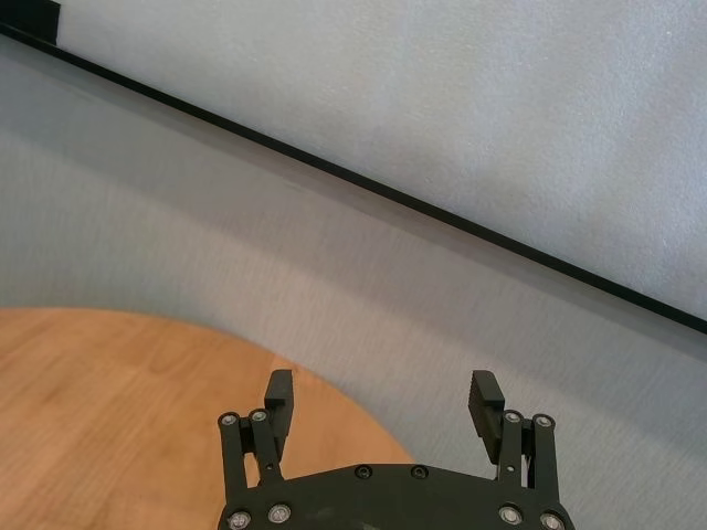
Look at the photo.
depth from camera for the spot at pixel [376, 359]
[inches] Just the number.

20.3

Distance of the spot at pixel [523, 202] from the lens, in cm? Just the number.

41.1

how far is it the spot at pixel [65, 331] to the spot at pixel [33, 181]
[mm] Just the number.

266

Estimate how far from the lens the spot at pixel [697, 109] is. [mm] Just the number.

356

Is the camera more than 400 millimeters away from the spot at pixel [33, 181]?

Yes

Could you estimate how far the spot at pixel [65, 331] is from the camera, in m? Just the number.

0.448

